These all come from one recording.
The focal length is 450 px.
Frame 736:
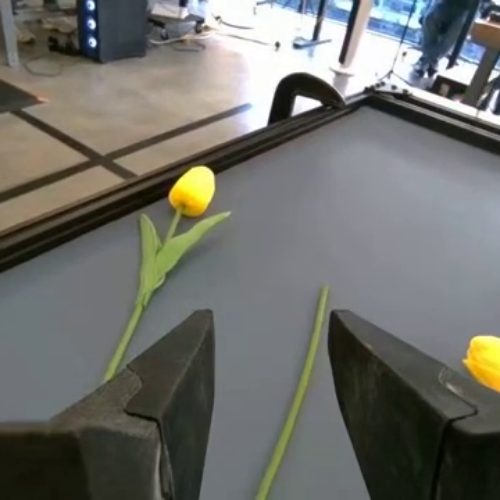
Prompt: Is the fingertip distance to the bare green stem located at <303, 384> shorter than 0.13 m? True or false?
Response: false

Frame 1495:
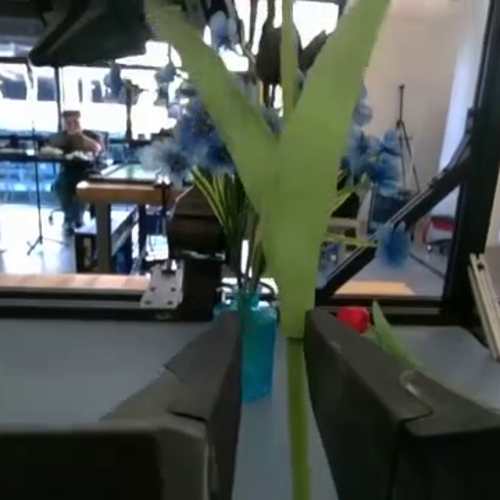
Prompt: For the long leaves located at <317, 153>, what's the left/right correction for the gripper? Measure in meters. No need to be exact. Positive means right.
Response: 0.01

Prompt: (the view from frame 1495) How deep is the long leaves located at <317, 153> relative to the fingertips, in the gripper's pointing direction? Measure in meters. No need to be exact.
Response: 0.02

